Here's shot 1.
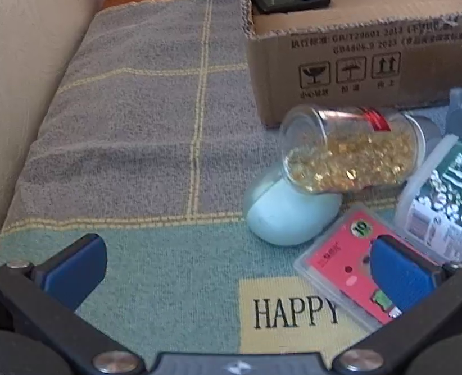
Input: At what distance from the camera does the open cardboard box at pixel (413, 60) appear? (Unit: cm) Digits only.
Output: 24.6
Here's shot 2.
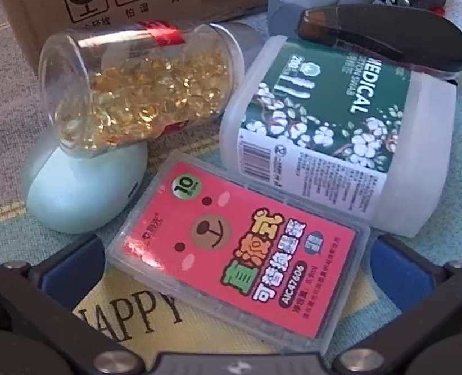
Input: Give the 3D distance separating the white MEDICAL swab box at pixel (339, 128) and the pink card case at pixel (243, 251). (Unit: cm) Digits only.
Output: 5.5
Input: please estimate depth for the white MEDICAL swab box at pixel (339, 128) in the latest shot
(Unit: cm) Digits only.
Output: 14.0
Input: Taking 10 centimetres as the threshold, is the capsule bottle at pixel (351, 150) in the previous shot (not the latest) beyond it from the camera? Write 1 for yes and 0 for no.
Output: 1
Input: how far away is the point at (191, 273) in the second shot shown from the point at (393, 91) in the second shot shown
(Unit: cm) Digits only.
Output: 10.1
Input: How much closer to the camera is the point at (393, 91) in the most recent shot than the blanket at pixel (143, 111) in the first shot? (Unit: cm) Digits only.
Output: 16.5
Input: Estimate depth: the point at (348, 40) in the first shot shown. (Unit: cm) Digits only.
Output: 23.3
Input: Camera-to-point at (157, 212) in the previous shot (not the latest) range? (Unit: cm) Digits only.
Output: 26.2
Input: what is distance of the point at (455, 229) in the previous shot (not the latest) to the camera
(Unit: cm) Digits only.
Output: 18.1
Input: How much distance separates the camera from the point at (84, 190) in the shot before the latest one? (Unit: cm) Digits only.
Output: 27.6
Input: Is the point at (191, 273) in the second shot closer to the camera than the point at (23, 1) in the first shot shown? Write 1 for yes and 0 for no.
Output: 1
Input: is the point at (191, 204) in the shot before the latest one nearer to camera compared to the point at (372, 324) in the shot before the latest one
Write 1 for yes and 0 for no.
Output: 0
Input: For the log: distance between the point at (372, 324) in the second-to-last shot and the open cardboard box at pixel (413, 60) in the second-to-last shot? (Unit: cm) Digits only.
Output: 16.8
